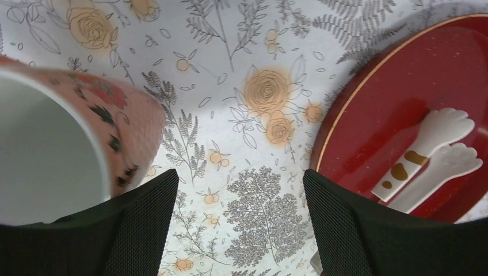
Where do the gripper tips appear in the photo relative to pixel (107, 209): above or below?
The gripper tips appear above pixel (107, 209) in the photo.
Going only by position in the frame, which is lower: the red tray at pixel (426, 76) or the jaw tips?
In the frame, the jaw tips appear lower than the red tray at pixel (426, 76).
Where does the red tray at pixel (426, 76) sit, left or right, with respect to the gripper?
Right, that's it.
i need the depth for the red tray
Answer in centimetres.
About 26.2 centimeters from the camera.
